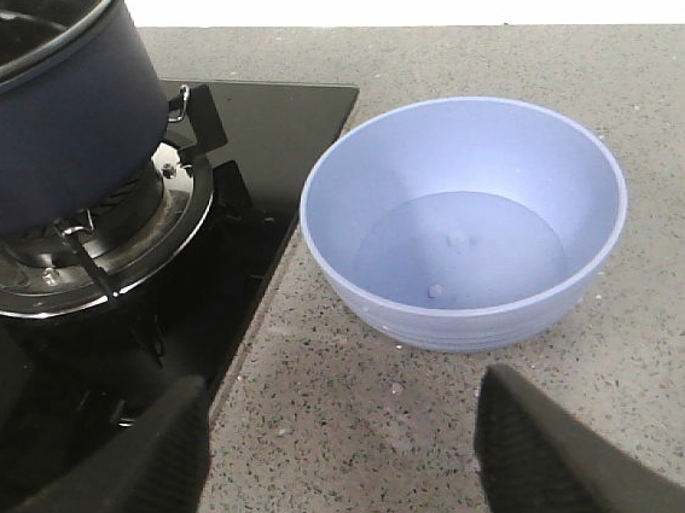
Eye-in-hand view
Looking at the bowl, how wide is it?
138 mm

Which is the more faraway one, the pot or the bowl?
the bowl

